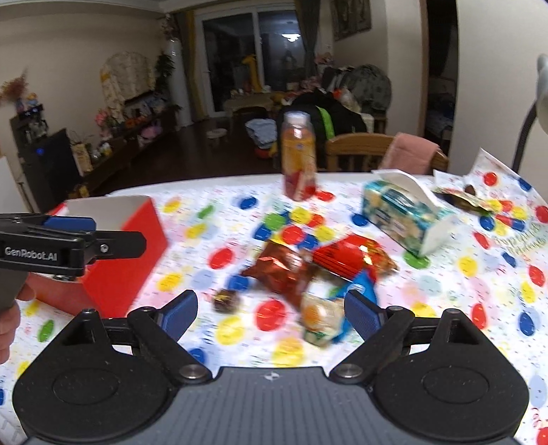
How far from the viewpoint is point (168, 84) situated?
395.7cm

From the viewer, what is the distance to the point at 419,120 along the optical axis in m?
1.85

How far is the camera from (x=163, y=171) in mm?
2754

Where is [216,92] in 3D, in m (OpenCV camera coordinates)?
(-1.072, -2.480, 4.520)

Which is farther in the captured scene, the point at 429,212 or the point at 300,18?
the point at 300,18

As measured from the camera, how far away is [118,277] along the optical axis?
33.2cm

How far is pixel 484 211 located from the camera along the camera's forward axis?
1.490 ft

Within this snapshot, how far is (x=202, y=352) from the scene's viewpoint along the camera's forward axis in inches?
11.52

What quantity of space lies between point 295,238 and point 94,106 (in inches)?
131.15

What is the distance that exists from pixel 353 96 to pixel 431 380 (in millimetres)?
2181

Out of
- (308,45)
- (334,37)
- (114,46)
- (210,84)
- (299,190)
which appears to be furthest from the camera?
(210,84)

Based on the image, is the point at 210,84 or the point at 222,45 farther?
the point at 210,84

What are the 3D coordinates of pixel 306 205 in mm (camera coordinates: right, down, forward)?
(67, -36, 550)

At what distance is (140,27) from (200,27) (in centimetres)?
118.7

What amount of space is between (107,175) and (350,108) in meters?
2.54

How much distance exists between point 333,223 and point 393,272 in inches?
6.16

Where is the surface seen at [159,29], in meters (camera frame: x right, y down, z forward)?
(-2.041, -3.503, 3.497)

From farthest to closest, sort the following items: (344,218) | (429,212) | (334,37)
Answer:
(334,37) → (344,218) → (429,212)

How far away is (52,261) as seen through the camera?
0.331 ft

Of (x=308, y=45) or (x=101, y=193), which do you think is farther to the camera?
(x=308, y=45)

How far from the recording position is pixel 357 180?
629mm

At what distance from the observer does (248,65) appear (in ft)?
13.69

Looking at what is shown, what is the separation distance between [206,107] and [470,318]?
17.006 feet
